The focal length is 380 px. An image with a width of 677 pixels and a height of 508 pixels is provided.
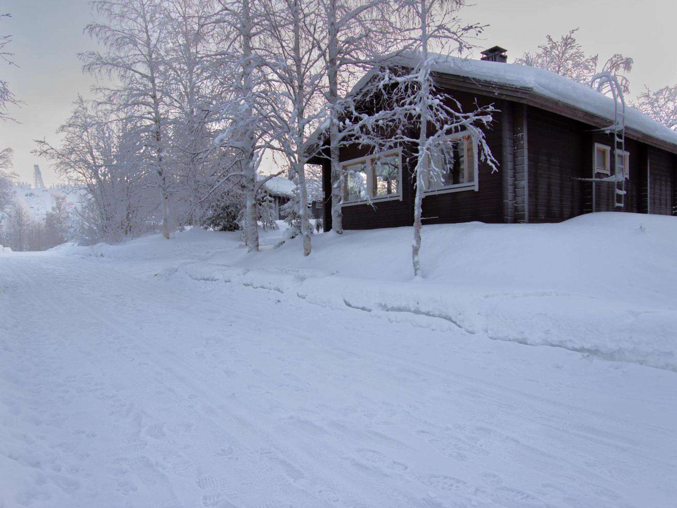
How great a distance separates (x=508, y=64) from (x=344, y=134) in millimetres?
4635

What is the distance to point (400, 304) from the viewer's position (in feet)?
20.3

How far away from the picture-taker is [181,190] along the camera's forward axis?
60.3 feet

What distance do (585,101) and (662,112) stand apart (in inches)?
635

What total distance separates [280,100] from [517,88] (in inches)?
228

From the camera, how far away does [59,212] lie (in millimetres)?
59556

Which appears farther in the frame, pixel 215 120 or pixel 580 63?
pixel 580 63

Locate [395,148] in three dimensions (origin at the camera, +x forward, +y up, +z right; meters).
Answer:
(11.69, 3.23, 1.74)

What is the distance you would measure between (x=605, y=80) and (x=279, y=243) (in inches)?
472

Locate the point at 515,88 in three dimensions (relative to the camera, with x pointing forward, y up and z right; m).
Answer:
(8.85, 3.81, 4.06)

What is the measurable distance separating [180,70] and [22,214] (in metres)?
70.0

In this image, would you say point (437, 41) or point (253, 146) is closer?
point (437, 41)

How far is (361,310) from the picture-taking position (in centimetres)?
660

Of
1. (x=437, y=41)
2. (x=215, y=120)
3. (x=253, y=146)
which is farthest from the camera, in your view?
(x=253, y=146)

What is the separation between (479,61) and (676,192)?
1191 centimetres

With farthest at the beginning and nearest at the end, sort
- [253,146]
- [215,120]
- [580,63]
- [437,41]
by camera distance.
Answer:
[580,63], [253,146], [215,120], [437,41]

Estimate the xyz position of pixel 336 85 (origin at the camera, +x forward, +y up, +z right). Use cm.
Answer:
(1158, 514, -7)

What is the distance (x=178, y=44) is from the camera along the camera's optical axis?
13932 mm

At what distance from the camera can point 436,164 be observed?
37.8ft

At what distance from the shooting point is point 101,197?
84.1ft

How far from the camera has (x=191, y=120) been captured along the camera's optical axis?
12.7 meters

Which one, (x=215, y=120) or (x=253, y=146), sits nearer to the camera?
(x=215, y=120)

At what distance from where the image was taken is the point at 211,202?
57.6ft
